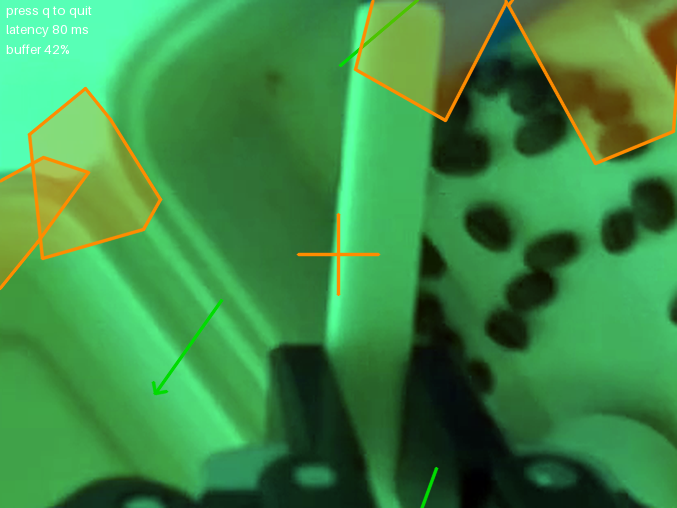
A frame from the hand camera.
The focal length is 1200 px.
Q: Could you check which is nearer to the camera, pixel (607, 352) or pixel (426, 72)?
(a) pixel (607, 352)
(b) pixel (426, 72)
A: b
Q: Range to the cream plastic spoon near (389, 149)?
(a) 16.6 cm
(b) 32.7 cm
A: a
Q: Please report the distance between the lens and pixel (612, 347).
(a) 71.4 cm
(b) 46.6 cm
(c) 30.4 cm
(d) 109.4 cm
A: c
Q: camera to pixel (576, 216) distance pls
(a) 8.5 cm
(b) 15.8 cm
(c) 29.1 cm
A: c
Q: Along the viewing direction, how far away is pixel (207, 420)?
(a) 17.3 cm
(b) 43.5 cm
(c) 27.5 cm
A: c
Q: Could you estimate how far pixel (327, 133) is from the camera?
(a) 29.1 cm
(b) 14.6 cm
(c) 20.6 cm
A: a
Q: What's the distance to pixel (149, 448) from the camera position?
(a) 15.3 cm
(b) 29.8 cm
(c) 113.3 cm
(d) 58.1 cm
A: b
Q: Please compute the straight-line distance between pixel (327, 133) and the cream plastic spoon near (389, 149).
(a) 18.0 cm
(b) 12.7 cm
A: b
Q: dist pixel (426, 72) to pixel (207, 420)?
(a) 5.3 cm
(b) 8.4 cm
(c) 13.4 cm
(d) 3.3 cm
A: c
